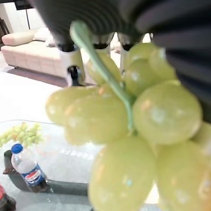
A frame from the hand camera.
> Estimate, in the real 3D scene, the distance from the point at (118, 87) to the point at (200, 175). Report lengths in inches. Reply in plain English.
The real-world distance between the point at (118, 87) and the point at (200, 175) is approximately 2.2 inches.
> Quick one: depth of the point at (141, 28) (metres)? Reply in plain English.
The range from the camera to the point at (141, 28) is 0.065 metres.
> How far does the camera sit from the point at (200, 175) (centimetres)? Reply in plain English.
The point at (200, 175) is at a depth of 6.0 centimetres.
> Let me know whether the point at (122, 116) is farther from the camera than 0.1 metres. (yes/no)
No.
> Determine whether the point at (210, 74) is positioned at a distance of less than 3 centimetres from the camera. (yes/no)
No.
